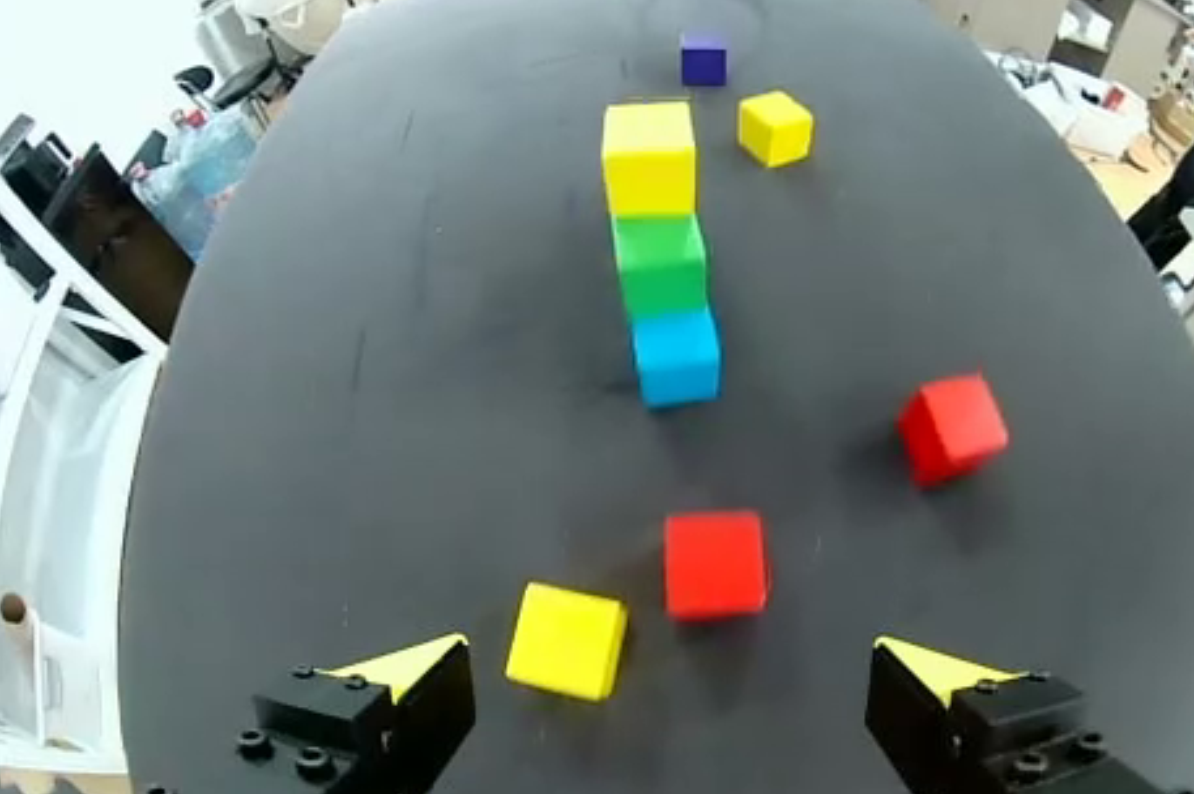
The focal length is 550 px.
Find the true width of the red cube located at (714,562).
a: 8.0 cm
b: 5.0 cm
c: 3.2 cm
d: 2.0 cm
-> c
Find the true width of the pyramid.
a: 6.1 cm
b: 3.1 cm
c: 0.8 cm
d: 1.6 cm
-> b
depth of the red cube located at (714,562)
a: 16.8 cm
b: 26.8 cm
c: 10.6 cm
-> a
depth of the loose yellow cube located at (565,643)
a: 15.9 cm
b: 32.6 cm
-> a
